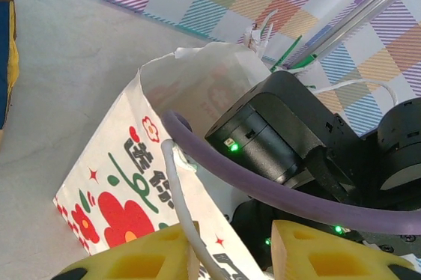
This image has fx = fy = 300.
Right now, the flowered paper bag at <111, 192> is 17 cm from the gripper tips.
